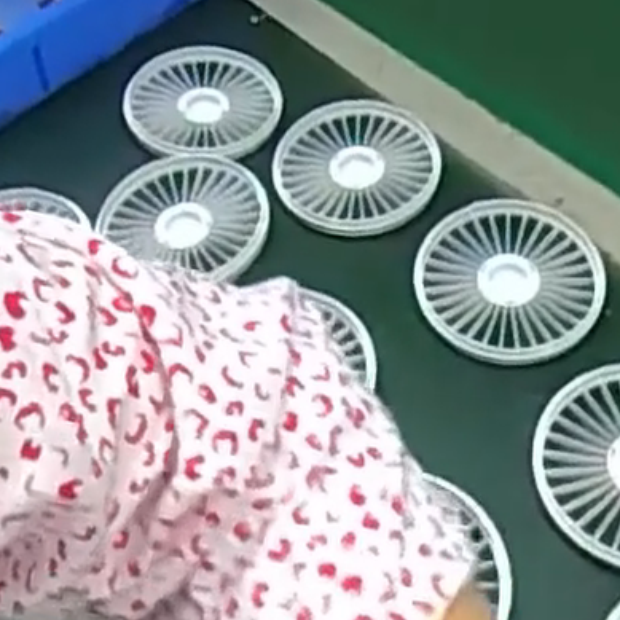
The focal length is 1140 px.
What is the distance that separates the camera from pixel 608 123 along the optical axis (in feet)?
3.119

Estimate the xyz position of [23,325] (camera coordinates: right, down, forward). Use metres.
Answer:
(-0.068, 0.003, 0.276)

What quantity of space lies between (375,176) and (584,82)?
1.309 ft

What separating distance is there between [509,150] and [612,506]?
226 mm

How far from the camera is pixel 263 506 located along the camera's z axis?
33.2 centimetres

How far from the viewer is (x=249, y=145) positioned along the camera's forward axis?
62.4cm

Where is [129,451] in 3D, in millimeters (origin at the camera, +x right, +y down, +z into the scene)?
(-48, 37, 314)

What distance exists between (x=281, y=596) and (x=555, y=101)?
0.723 meters

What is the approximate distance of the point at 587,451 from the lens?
1.596 ft

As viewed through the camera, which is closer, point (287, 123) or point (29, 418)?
point (29, 418)

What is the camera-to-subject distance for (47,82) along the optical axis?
0.645 meters

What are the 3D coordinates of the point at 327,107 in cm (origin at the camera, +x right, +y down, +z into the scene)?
(1.0, -11.2, 62.1)

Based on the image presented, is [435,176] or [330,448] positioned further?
[435,176]

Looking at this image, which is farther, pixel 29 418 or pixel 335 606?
pixel 335 606

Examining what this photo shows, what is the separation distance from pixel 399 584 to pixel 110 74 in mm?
470

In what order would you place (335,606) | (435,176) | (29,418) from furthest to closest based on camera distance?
(435,176), (335,606), (29,418)

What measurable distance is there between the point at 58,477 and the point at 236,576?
7.4 cm

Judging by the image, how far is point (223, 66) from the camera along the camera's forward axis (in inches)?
26.08

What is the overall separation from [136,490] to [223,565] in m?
0.038

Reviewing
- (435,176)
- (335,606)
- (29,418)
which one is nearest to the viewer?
(29,418)

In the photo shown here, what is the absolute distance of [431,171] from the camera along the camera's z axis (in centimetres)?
59.7

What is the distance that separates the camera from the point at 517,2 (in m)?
0.894

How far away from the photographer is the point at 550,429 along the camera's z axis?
1.619 ft
